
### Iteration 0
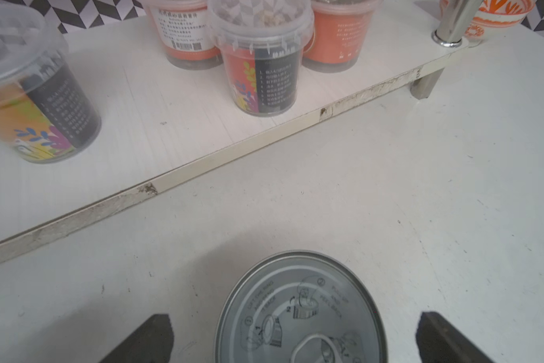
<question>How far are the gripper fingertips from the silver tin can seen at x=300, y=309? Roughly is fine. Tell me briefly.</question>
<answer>Around 0.03 m to the silver tin can seen at x=300, y=309.</answer>

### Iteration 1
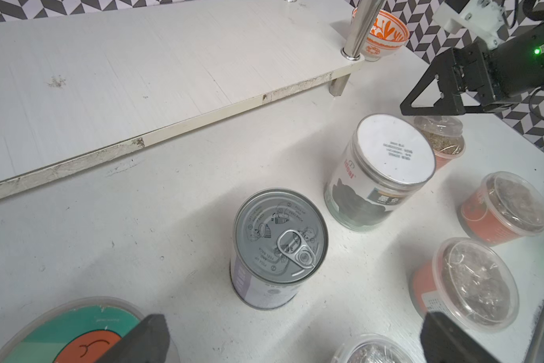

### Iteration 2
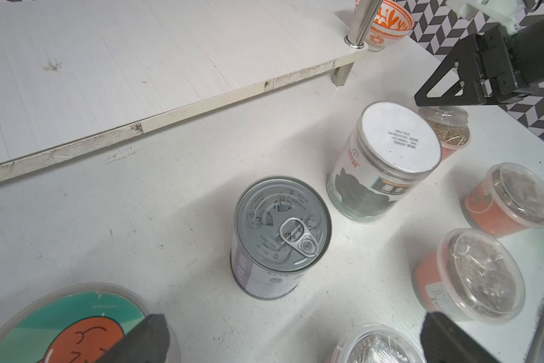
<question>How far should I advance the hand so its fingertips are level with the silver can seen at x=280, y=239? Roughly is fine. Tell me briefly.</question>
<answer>0.09 m forward.</answer>
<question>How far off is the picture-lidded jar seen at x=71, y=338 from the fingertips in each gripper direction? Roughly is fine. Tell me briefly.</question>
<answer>Roughly 0.11 m left, 0.04 m down and 0.02 m forward.</answer>

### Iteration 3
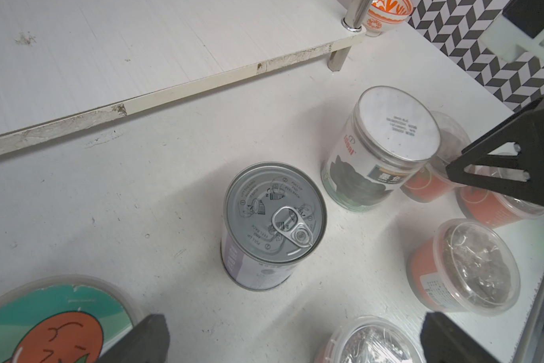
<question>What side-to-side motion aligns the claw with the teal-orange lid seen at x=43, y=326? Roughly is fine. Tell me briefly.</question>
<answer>Looks like 0.11 m left.</answer>

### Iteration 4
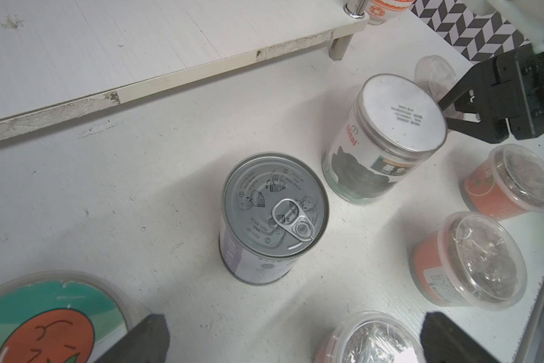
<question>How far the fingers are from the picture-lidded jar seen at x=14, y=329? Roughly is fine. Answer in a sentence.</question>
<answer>The gap is 0.12 m.</answer>
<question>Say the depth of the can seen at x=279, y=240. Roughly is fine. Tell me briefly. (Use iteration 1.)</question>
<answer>Estimated at 0.20 m.</answer>
